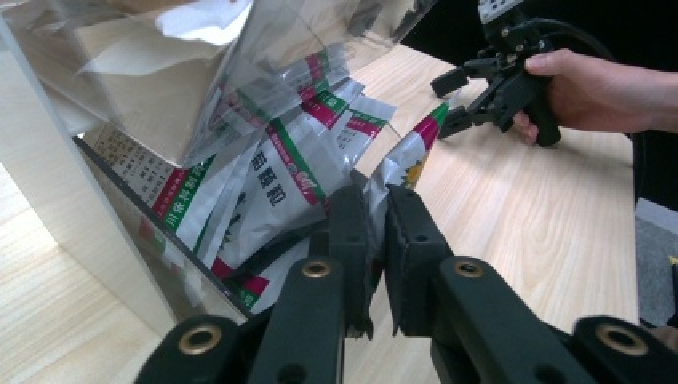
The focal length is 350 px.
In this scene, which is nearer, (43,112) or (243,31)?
(243,31)

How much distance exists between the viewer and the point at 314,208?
0.13 m

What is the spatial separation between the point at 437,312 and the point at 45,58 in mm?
117

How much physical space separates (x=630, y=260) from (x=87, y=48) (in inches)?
14.37

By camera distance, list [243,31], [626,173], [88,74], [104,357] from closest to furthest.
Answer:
[243,31] → [88,74] → [104,357] → [626,173]

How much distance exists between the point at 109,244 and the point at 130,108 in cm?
7.3

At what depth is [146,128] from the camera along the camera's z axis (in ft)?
0.28

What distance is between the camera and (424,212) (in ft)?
0.30

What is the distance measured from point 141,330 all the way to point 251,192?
0.358 ft

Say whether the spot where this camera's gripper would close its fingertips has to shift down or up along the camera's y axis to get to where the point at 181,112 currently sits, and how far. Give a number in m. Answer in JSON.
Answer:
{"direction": "up", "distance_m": 0.024}

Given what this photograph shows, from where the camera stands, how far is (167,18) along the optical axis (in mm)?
60

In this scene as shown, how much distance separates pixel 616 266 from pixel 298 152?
27.7 cm

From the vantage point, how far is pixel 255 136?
128mm

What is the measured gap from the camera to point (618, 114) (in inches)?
12.37

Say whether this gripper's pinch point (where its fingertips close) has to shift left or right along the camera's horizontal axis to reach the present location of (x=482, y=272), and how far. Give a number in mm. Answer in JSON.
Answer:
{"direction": "right", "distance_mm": 18}

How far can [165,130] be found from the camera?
0.266 ft

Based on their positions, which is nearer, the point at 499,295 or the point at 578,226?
the point at 499,295

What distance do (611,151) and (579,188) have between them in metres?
0.12

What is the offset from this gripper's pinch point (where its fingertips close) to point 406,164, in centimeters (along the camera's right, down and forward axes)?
(1.4, -1.6, 1.0)

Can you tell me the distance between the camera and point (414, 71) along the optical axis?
0.48 metres

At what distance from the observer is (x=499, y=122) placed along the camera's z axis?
0.31 m

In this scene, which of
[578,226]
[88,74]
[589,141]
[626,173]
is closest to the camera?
[88,74]

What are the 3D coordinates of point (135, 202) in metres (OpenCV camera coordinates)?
(-0.063, 0.003, 0.107)

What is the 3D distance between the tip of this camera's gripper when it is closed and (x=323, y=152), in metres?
0.04

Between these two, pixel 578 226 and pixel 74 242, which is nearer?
pixel 74 242

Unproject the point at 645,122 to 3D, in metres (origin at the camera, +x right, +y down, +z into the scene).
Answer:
(0.275, -0.062, 0.306)

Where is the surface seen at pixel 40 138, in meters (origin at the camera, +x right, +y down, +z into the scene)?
(-0.092, -0.016, 0.106)
